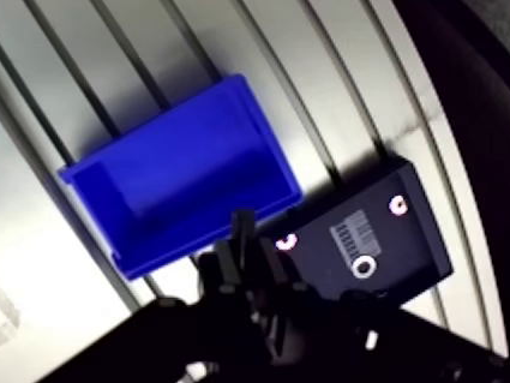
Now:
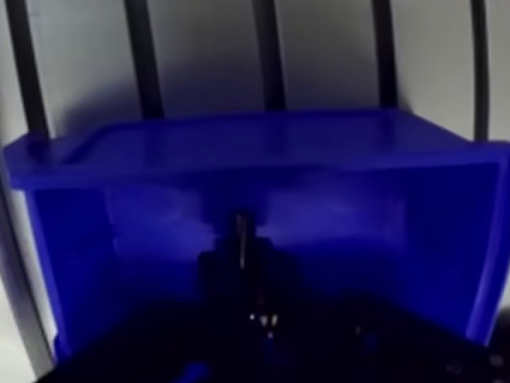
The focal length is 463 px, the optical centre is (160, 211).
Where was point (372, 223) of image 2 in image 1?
[240, 137]
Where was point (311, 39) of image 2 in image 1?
[166, 69]
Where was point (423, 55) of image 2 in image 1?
[222, 48]
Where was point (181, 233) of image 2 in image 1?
[152, 181]
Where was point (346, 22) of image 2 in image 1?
[178, 54]
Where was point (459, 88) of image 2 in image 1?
[250, 52]
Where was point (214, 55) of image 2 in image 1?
[129, 97]
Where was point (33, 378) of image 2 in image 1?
[114, 293]
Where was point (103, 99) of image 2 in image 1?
[92, 136]
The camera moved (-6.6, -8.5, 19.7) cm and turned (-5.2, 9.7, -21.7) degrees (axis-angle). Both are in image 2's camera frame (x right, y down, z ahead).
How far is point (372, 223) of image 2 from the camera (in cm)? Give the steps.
In image 1: (240, 137)
Lens distortion: too large to triangulate
Depth ~ 19.1 cm
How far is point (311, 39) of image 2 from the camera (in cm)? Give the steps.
In image 1: (166, 69)
Lens distortion: too large to triangulate
Depth ~ 16.7 cm
